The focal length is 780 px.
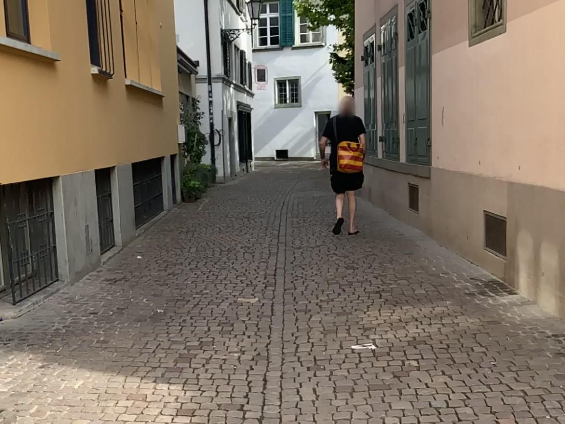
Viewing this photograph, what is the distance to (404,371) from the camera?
4618 millimetres

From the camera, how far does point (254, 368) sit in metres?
4.78

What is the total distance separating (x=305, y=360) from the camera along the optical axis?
4.91 metres

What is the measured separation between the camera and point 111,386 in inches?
173

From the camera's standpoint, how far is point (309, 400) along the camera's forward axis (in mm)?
4181
